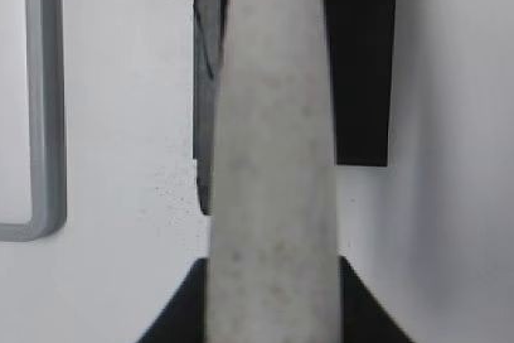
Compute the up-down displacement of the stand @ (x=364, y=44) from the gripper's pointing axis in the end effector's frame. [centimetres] up by 2.4 cm
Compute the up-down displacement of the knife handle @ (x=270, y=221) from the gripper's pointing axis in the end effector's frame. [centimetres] up by 3.3 cm
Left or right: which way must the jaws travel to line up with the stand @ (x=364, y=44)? right
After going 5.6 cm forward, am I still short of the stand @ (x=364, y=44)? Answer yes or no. yes
